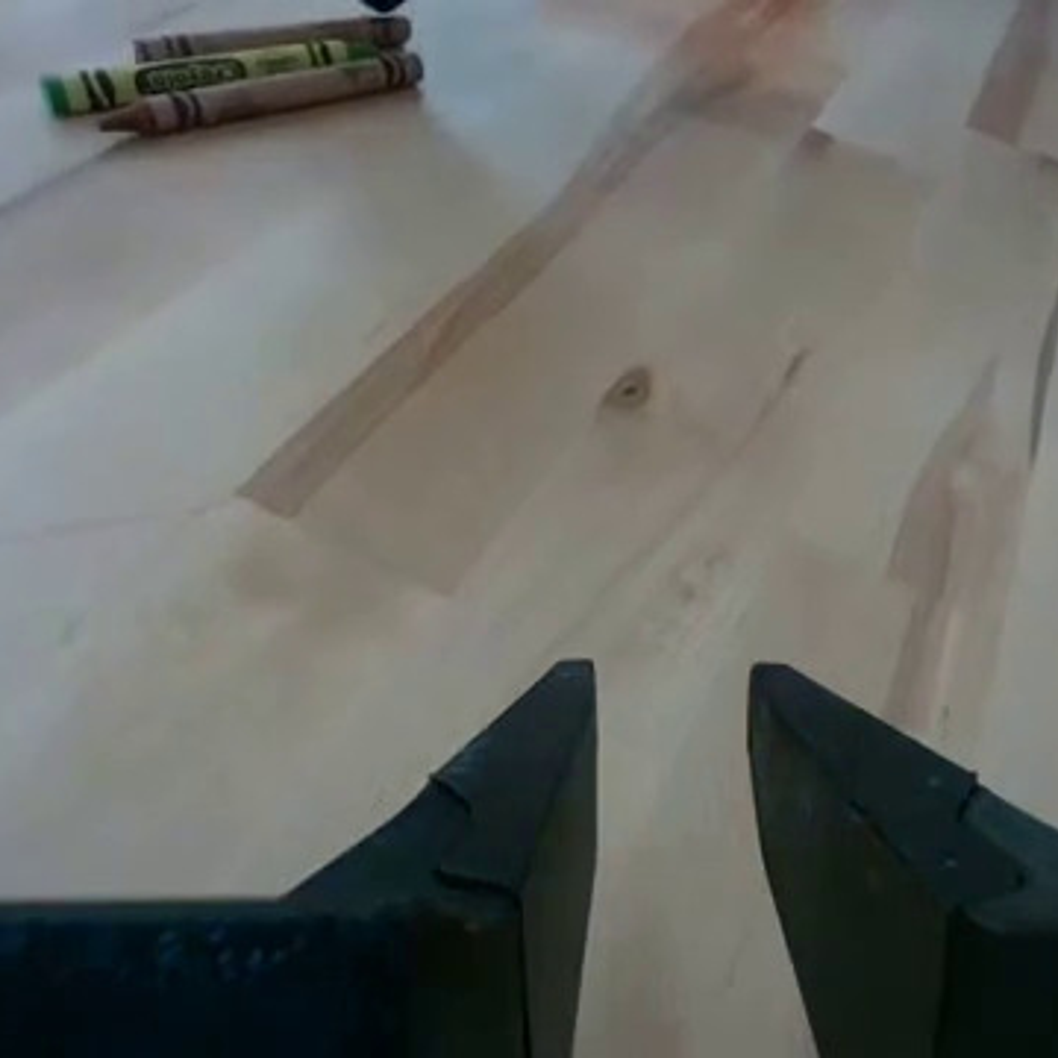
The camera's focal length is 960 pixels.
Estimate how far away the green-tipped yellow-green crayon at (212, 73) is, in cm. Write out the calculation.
Physical size ≈ 8.7 cm
Endpoints: (47, 98), (378, 50)
Size in the image = √((378 − 47)² + (98 − 50)²) = 334 px
Distance = focal length × physical size ÷ size in the image = 960 × 8.7 ÷ 334 = 25.0 cm
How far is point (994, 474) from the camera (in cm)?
20.2
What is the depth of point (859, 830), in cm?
7.3
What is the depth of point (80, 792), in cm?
12.6
